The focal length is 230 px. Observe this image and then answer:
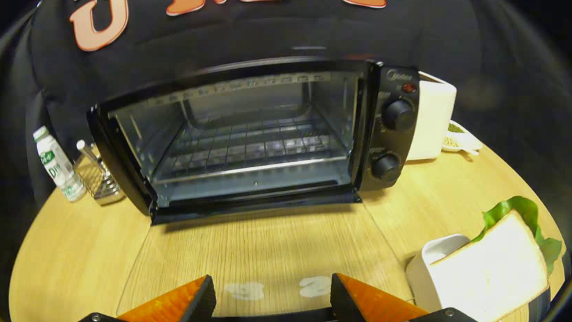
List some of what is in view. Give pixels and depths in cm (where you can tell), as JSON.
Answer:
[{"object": "metal wire holder", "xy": [99, 179]}, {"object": "wooden table", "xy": [83, 255], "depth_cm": 20.0}, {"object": "green lettuce leaf", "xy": [525, 211]}, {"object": "black toaster oven", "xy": [263, 137], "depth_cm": 35.6}, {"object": "white boxy container", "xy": [433, 120], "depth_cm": 29.4}, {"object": "green label", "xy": [55, 168]}]

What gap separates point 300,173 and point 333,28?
0.544 m

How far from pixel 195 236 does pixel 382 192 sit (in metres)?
0.260

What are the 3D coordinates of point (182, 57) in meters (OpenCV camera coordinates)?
(-0.290, -0.362, 0.554)

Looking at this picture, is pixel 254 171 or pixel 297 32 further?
pixel 297 32

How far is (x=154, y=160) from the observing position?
0.255m

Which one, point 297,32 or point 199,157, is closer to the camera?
point 199,157

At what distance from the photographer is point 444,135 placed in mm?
316

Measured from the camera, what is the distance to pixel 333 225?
25.5 centimetres

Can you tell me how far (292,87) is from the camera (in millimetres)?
412

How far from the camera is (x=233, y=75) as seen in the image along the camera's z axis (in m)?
0.169

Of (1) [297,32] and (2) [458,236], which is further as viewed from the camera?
(1) [297,32]

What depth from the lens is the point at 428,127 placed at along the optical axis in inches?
12.01

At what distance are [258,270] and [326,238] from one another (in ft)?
0.286

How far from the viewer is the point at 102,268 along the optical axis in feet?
0.612

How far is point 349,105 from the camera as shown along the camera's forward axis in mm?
226

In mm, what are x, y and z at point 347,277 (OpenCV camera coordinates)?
(41, 84, 123)

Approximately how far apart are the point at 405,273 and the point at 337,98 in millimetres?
244
